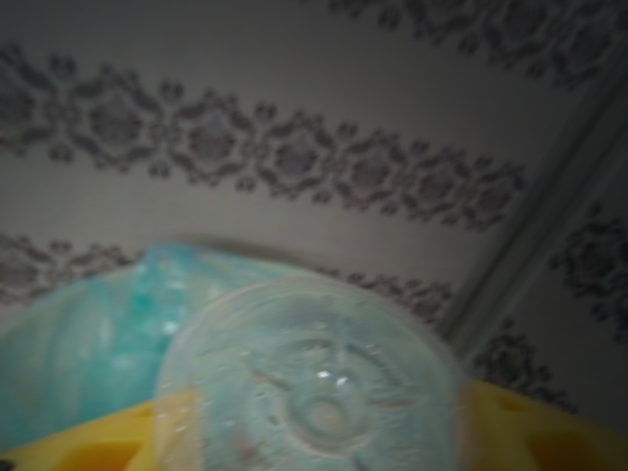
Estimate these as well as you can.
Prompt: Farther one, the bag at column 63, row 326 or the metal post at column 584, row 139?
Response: The metal post.

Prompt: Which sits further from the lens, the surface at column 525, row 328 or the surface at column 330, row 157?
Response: I think the surface at column 525, row 328.

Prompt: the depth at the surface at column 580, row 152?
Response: Roughly 0.352 m from the viewpoint.

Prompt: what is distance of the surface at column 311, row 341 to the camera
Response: Roughly 0.088 m.

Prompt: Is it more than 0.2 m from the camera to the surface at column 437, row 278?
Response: yes

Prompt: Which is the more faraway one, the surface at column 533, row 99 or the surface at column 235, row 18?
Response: The surface at column 533, row 99.

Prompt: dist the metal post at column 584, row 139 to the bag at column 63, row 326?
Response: I get 0.371 m.

